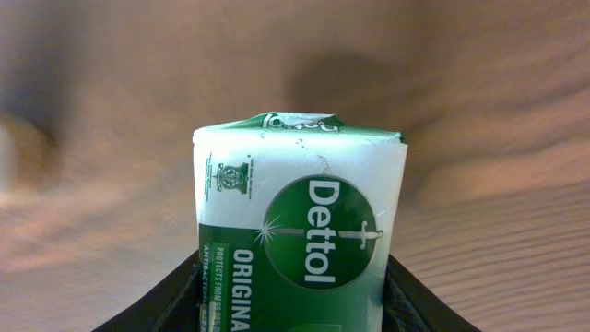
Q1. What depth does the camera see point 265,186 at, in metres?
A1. ~0.071 metres

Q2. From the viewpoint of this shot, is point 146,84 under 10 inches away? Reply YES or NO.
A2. YES

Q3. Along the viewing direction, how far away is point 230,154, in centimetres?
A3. ~7.2 centimetres

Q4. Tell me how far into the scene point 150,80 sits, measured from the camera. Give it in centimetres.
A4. ~16.0 centimetres

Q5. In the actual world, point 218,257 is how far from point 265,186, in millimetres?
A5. ~21 millimetres

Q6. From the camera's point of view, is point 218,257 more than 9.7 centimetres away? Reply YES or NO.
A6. NO

